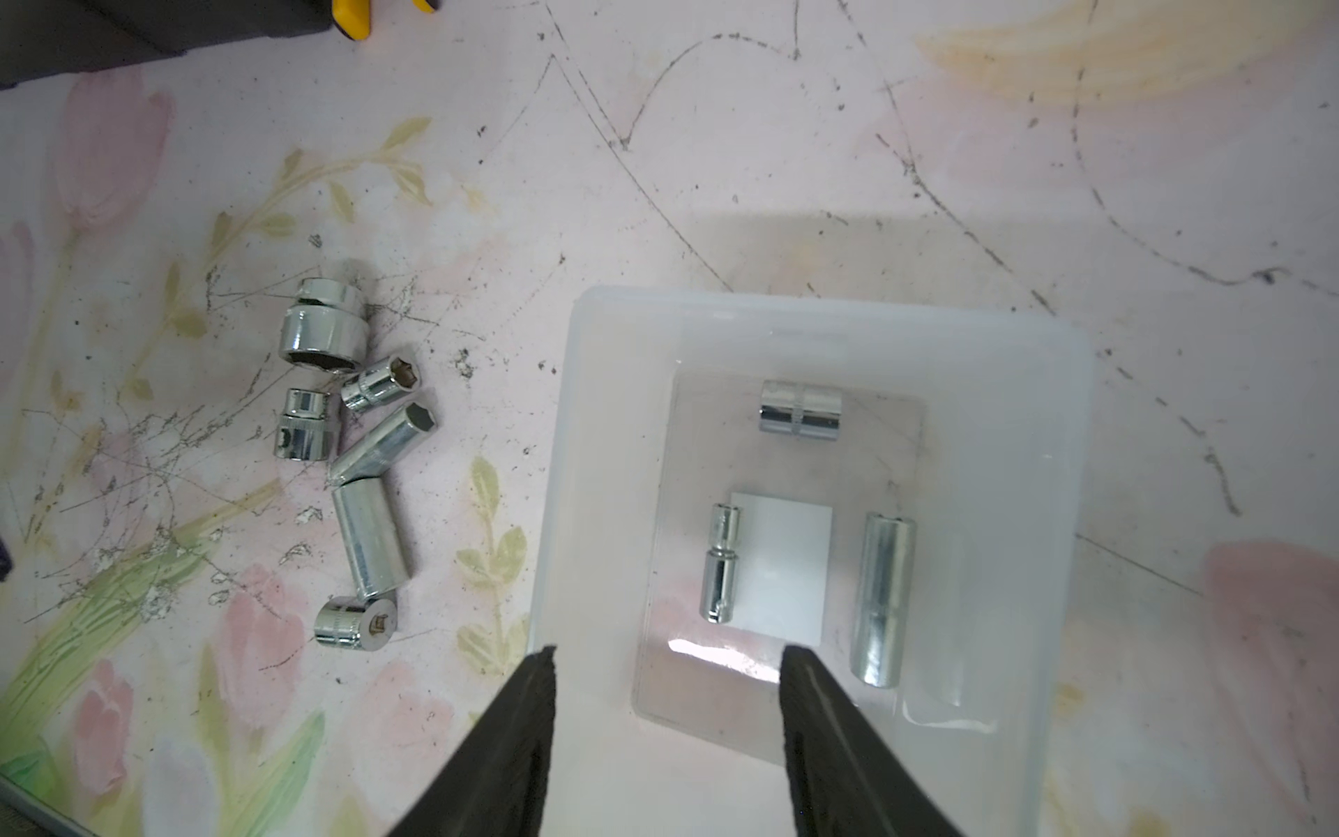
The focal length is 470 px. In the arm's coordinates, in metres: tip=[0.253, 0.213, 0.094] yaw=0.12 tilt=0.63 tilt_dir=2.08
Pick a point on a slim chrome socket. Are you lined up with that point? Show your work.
Slim chrome socket: at (718, 577)
Spot straight below the gripper: (723, 583)
Offset right in the picture ≈ -0.002 m
Offset up in the picture ≈ 0.002 m
Picture right, in the arm's axes = (cos(yaw), sin(yaw)) = (cos(0.12), sin(0.12)) = (0.993, 0.120)
Picture up, in the arm's axes = (-sin(yaw), cos(yaw)) = (-0.120, 0.993)
Move = offset right · picture right + offset up · picture up = -0.002 · (0.993, 0.120) + 0.002 · (-0.120, 0.993) = (-0.002, 0.002) m
New position = tip + move = (0.253, 0.213) + (-0.002, 0.002) = (0.251, 0.215) m
Length of the move = √((-0.002)² + 0.002²) = 0.003 m
Lined up (within 0.02 m)? 0.003 < 0.02, so yes
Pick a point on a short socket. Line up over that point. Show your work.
Short socket: at (388, 379)
Spot straight below the gripper: (723, 583)
Offset right in the picture ≈ -0.144 m
Offset up in the picture ≈ 0.073 m
Picture right, in the arm's axes = (cos(yaw), sin(yaw)) = (cos(0.12), sin(0.12)) = (0.993, 0.120)
Picture up, in the arm's axes = (-sin(yaw), cos(yaw)) = (-0.120, 0.993)
Move = offset right · picture right + offset up · picture up = -0.144 · (0.993, 0.120) + 0.073 · (-0.120, 0.993) = (-0.152, 0.055) m
New position = tip + move = (0.253, 0.213) + (-0.152, 0.055) = (0.101, 0.268) m
Length of the move = √((-0.152)² + 0.055²) = 0.162 m
Already lined up (within 0.02 m)? 0.162 ≥ 0.02, so no
